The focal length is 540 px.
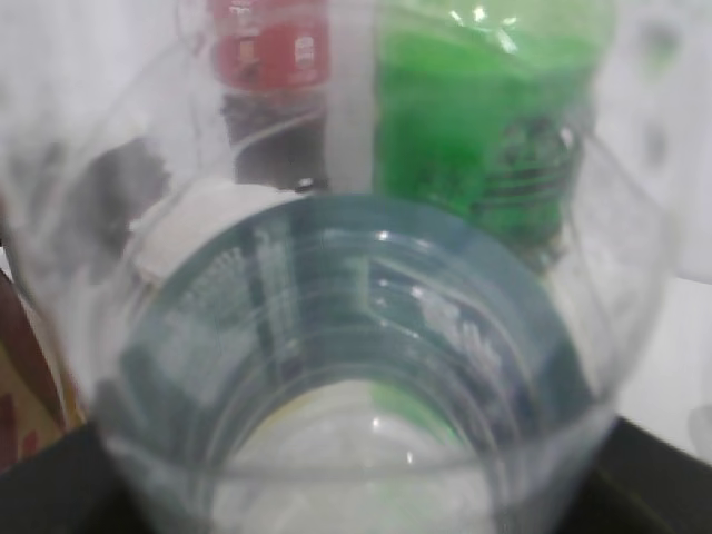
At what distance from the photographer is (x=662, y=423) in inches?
8.33

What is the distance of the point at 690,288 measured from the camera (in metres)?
0.29

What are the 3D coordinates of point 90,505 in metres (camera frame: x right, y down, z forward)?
(-0.029, 0.028, 0.060)

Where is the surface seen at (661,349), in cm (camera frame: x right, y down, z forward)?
(13.6, 4.6, 24.8)

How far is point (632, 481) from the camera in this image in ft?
0.20

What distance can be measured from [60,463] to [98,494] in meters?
0.01

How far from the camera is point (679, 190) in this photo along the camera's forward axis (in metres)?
0.29

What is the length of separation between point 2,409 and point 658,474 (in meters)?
0.14

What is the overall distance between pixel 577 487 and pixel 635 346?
214 millimetres

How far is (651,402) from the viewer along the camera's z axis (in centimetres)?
22.1

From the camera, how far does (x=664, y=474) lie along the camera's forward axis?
0.06 metres

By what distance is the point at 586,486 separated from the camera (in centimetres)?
6.2

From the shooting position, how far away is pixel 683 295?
0.28m

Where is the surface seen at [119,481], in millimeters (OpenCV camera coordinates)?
(-29, 28, 66)

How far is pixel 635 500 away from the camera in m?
0.06
